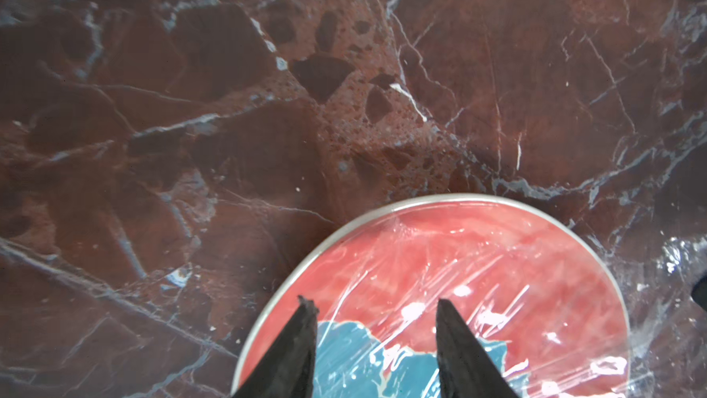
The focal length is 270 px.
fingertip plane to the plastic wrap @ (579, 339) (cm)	3.5
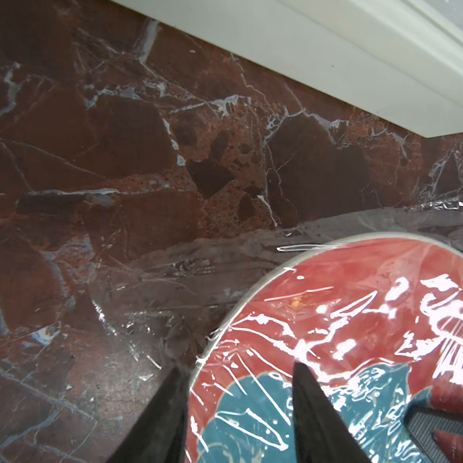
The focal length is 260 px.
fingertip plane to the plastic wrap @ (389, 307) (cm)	5.0
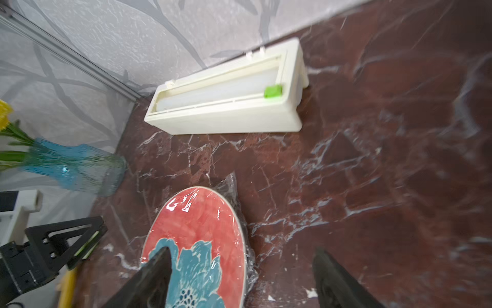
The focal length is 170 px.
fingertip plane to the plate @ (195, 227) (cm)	14.6
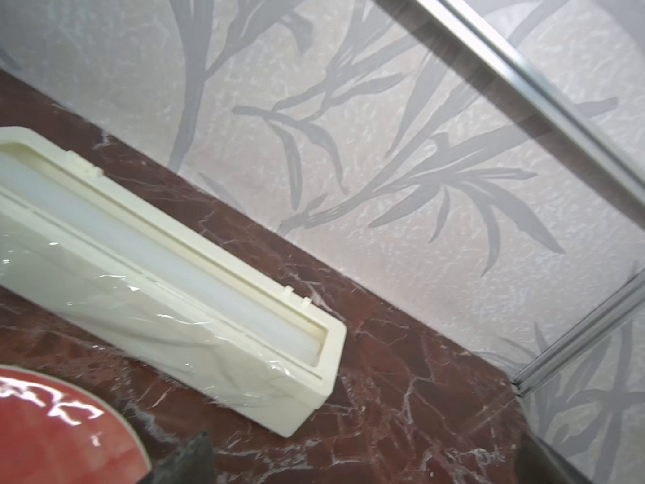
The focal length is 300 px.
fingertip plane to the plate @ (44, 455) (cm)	5.2
